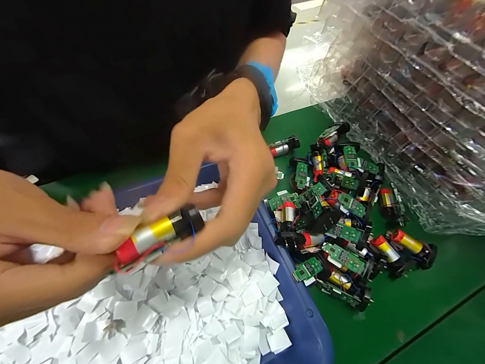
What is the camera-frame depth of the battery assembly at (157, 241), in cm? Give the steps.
Edges: (115, 265), (200, 213)
Real size across the view ~ 5.2 cm
Apparent size = sqrt((200 - 115)**2 + (265 - 213)**2) = 100 px
Focal length ~ 210 px
Distance from the camera = focal length * real size / apparent size = 210 * 5.2 / 100 = 10.9 cm
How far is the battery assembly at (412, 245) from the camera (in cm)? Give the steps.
Edges: (386, 234), (436, 257)
Real size across the view ~ 6.5 cm
Apparent size = sqrt((436 - 386)**2 + (257 - 234)**2) = 55 px
Distance from the camera = focal length * real size / apparent size = 210 * 6.5 / 55 = 24.8 cm
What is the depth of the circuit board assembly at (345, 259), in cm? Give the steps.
Edges: (321, 248), (366, 270)
Real size across the view ~ 5.4 cm
Apparent size = sqrt((366 - 321)**2 + (270 - 248)**2) = 50 px
Distance from the camera = focal length * real size / apparent size = 210 * 5.4 / 50 = 22.7 cm
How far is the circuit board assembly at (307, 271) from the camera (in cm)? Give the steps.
Edges: (293, 278), (321, 263)
Real size across the view ~ 3.4 cm
Apparent size = sqrt((321 - 293)**2 + (278 - 263)**2) = 32 px
Distance from the camera = focal length * real size / apparent size = 210 * 3.4 / 32 = 22.3 cm
